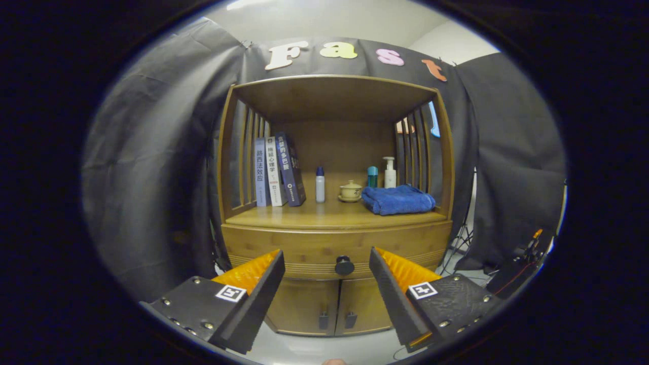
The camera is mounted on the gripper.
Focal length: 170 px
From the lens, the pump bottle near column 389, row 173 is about 58.5 centimeters away.
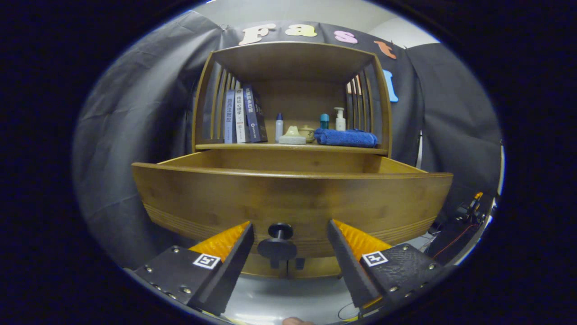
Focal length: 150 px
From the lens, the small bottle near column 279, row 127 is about 58.8 centimeters away.
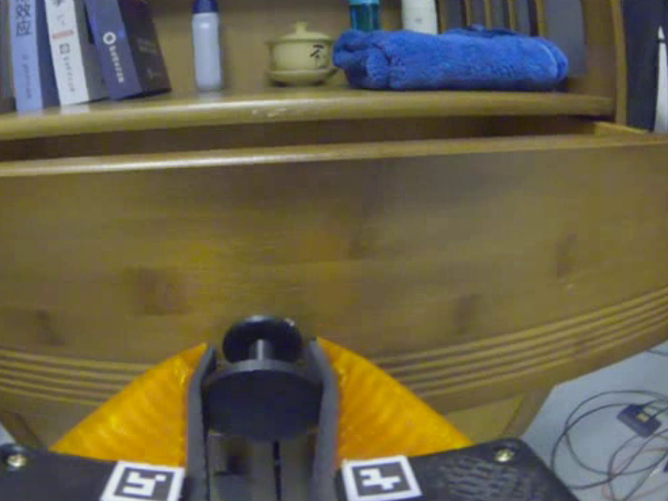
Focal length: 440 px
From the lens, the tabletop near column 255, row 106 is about 23.4 centimeters away.
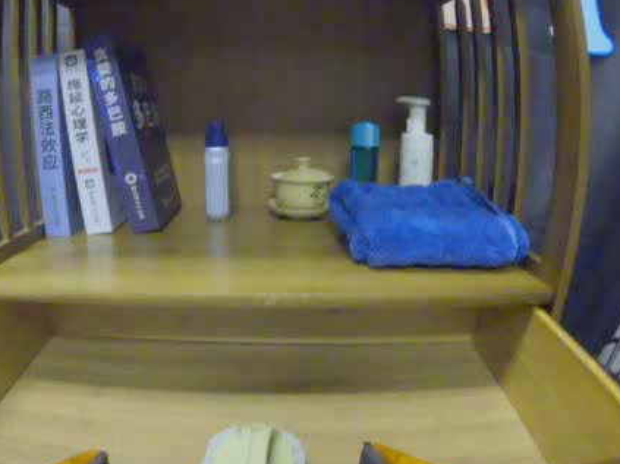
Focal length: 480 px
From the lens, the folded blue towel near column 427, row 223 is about 43.8 centimeters away.
